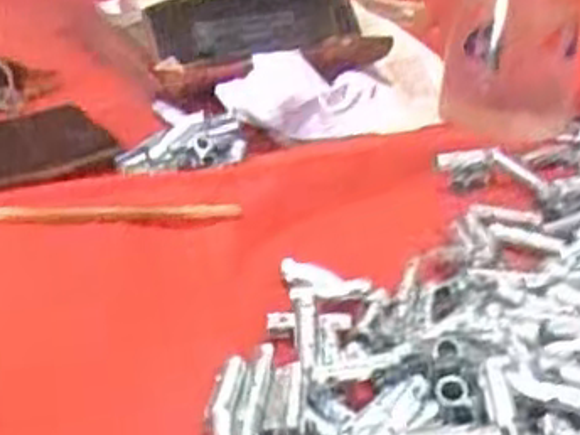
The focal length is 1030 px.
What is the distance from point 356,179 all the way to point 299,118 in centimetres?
6.1

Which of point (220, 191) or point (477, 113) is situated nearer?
point (220, 191)

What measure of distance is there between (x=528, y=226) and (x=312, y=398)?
0.200m

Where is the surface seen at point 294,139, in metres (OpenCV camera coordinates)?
(0.003, -0.049, 0.647)

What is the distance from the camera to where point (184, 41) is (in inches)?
30.54

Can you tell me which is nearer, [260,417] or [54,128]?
[260,417]

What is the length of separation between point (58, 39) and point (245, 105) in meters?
0.235

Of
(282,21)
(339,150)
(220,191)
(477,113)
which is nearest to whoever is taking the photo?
(220,191)

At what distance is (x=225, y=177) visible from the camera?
0.556 metres

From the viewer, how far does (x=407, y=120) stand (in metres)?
0.665

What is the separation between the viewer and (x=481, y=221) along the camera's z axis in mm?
574

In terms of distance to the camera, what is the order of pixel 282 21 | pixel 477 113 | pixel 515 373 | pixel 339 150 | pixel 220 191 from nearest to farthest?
pixel 515 373, pixel 220 191, pixel 339 150, pixel 477 113, pixel 282 21

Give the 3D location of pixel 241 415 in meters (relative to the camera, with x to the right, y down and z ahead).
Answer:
(-0.020, 0.080, 0.422)

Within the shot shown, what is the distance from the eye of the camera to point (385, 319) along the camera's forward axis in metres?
0.480

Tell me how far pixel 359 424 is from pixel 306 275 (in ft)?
0.360

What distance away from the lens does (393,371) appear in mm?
440

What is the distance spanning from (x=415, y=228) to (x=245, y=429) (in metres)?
0.218

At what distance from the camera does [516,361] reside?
1.333 ft

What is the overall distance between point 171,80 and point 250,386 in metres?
0.307

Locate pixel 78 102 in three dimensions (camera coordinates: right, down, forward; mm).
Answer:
(-143, -78, 684)

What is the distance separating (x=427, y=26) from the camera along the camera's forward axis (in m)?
0.834

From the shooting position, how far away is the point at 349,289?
0.498 meters

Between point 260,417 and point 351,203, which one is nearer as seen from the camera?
point 260,417
